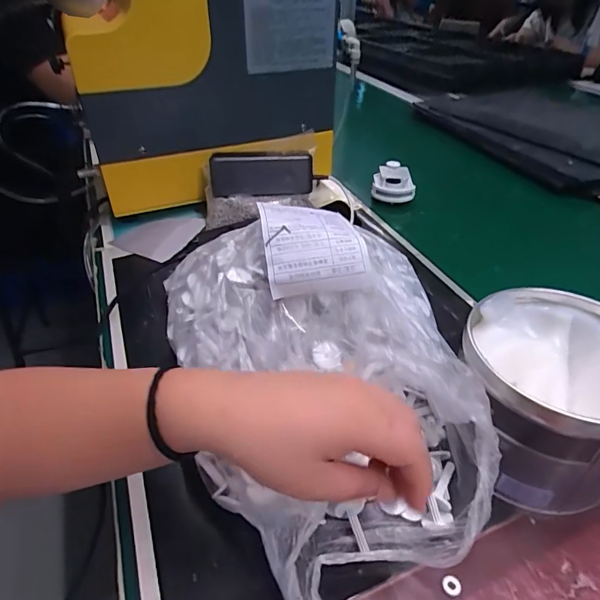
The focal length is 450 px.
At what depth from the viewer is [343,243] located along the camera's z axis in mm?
327

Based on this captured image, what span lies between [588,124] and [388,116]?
0.42 meters

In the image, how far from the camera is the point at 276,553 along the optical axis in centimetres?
27.2

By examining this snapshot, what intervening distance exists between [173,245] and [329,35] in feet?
1.08

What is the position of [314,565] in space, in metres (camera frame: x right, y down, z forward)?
(0.009, 0.160, 0.270)

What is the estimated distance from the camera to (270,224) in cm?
33.7

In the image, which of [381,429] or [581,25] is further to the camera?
[581,25]

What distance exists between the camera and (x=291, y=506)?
0.29 metres

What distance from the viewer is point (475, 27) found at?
197.4cm

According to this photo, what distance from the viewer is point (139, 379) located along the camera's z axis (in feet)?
0.85

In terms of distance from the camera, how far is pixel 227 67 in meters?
0.56

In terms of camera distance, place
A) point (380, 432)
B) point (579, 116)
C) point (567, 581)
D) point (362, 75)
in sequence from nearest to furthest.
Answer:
1. point (380, 432)
2. point (567, 581)
3. point (579, 116)
4. point (362, 75)

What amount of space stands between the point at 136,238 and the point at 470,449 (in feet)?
1.61

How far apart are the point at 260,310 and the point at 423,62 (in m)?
1.16

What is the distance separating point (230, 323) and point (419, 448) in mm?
158

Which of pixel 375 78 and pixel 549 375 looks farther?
pixel 375 78

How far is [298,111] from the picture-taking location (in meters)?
0.67

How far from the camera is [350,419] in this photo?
21.6 cm

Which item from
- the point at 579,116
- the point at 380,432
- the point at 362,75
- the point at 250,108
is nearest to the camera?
the point at 380,432

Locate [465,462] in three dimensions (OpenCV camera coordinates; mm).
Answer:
(114, 112, 309)

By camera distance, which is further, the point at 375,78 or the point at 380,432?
the point at 375,78

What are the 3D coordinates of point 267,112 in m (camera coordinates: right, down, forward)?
(-0.047, -0.276, 0.661)
